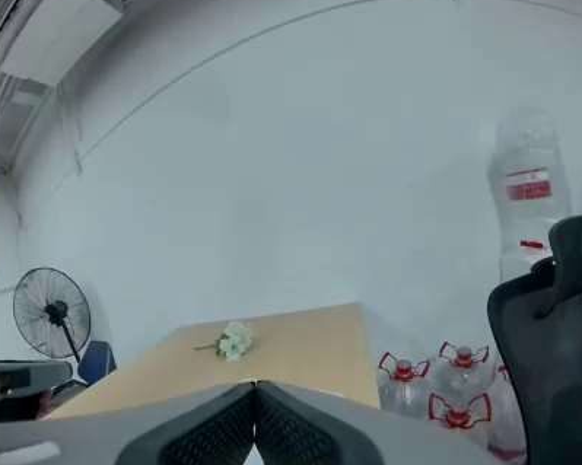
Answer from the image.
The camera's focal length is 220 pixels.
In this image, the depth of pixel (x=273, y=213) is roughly 96 cm.
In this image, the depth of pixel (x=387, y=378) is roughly 74 cm.
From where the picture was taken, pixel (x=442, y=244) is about 83 cm away.
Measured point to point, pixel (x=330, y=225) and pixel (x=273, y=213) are 24 cm apart.
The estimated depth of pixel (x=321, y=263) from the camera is 93 cm.
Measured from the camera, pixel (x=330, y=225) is 92 cm away.
